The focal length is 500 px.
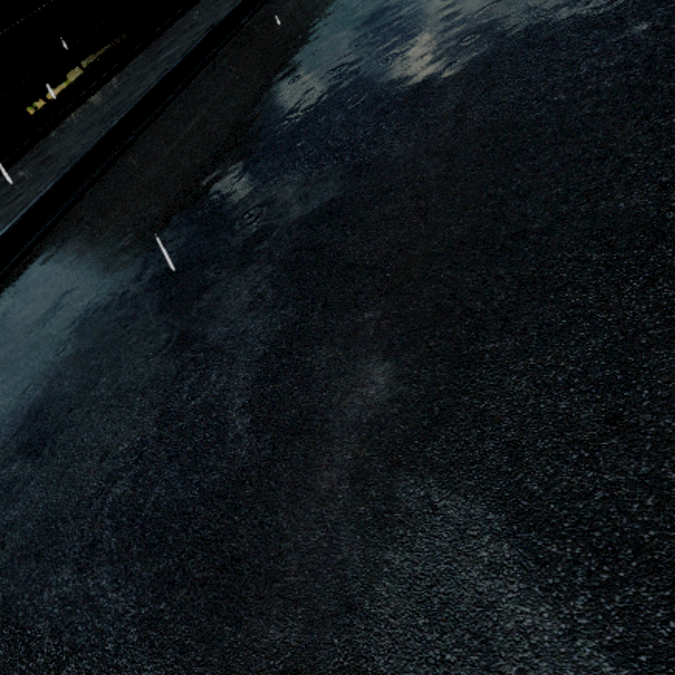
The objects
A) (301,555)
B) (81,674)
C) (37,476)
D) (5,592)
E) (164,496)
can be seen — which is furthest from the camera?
(37,476)

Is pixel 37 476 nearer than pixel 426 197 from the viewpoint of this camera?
No

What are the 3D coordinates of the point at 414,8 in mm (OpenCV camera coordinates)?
(728, -3124, 4351)

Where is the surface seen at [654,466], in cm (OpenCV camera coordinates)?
(77, 30, 122)

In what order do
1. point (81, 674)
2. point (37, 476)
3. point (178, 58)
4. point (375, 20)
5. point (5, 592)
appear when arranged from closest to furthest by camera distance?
point (81, 674), point (5, 592), point (37, 476), point (375, 20), point (178, 58)

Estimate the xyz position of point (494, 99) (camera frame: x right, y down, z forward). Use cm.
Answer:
(88, -133, 261)

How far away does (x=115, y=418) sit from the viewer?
8.64 feet

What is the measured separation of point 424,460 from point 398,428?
0.16 meters

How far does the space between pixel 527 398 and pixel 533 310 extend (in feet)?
1.11

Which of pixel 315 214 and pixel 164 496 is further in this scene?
pixel 315 214

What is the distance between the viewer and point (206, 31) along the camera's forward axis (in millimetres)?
8850

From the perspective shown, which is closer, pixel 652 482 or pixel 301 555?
pixel 652 482

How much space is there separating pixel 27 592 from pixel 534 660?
2001mm

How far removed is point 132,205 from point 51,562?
371 centimetres

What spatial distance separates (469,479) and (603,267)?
32.8 inches

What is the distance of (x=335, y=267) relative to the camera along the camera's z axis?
2434 mm

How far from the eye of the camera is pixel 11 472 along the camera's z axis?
9.35ft

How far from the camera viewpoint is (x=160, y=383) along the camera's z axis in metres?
2.62

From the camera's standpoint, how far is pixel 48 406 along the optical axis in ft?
10.2

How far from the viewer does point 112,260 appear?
4214mm

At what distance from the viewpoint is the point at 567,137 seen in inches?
83.0

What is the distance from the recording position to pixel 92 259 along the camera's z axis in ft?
14.8

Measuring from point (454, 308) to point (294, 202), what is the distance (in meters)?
1.63
